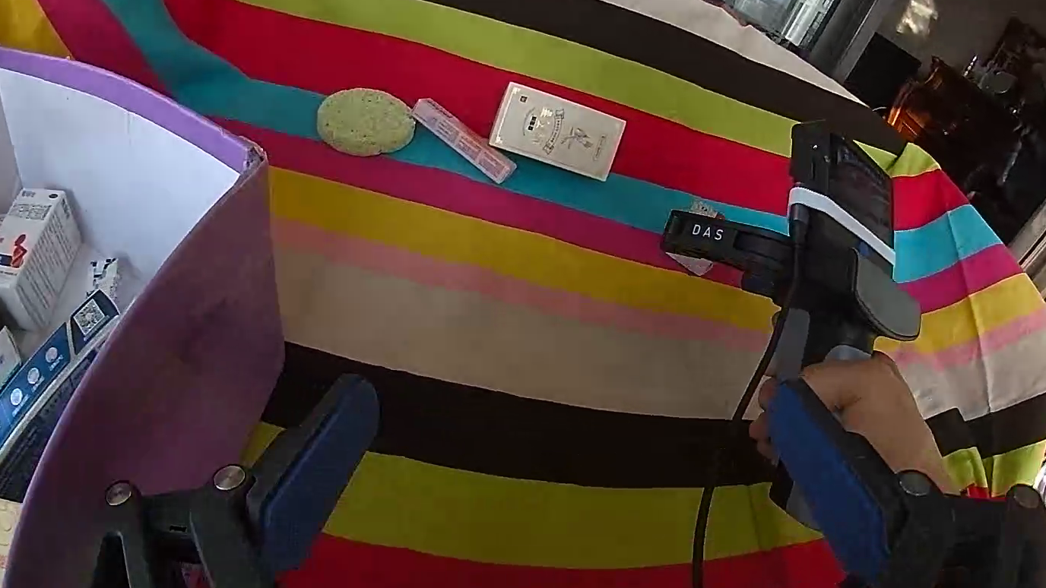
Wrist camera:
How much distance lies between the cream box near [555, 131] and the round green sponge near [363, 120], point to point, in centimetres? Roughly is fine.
Looks like 14 centimetres.
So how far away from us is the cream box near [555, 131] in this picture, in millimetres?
Its depth is about 347 millimetres.
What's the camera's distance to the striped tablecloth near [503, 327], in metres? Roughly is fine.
0.25 metres or so.
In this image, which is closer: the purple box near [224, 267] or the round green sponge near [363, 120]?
Going with the purple box.
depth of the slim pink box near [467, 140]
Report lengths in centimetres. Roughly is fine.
33 centimetres from the camera.
